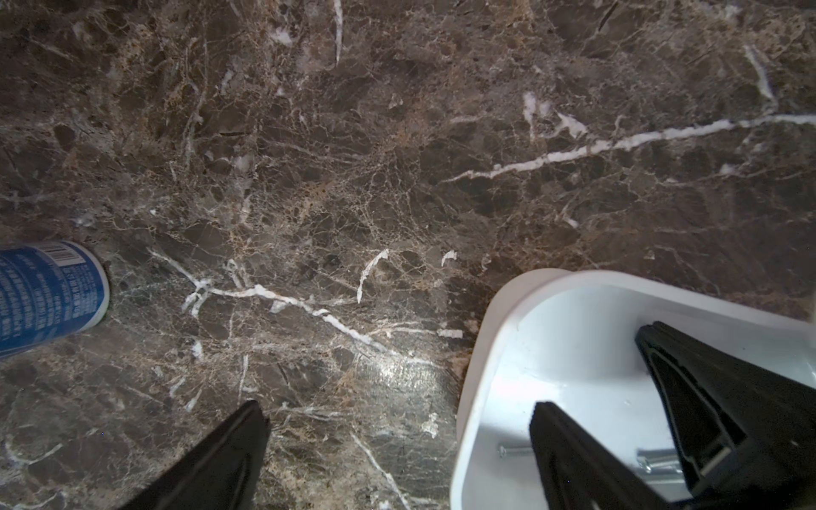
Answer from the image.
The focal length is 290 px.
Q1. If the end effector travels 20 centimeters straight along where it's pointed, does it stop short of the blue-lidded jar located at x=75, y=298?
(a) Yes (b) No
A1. b

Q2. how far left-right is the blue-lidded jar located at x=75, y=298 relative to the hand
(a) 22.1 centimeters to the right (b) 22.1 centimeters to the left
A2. b

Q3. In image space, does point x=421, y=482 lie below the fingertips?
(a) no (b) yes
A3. b

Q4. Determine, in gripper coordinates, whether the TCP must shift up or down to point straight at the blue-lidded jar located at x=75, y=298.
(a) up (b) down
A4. b

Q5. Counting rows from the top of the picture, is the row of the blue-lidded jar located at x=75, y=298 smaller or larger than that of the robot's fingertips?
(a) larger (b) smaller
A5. b

